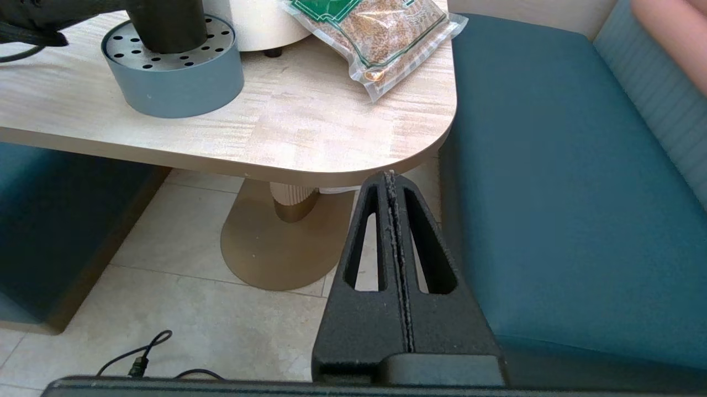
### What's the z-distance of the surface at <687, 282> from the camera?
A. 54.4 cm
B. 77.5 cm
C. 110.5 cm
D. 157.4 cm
A

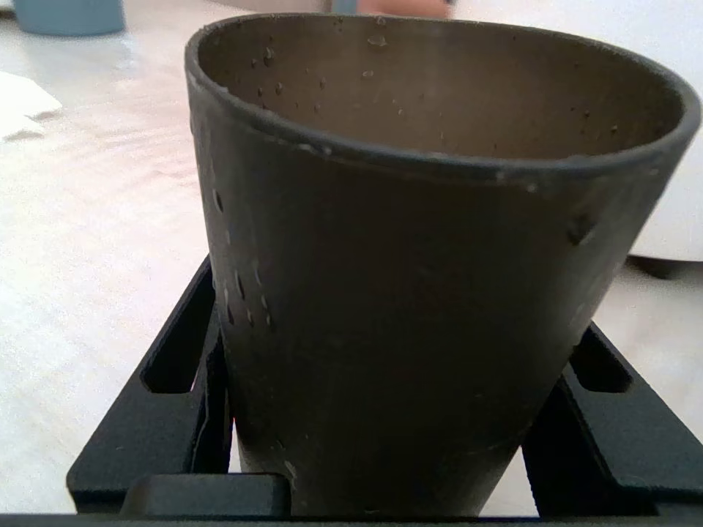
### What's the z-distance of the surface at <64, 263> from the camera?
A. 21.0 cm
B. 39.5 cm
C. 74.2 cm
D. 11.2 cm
A

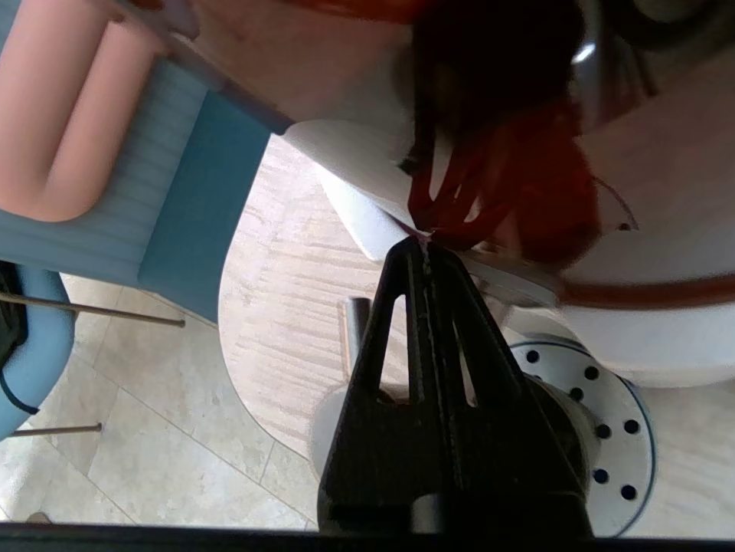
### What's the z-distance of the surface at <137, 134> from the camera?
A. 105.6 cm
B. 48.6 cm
A

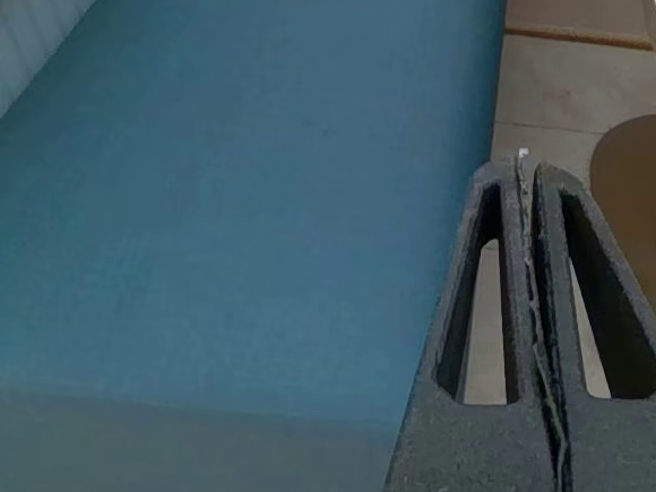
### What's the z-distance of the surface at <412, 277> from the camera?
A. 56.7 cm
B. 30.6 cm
A

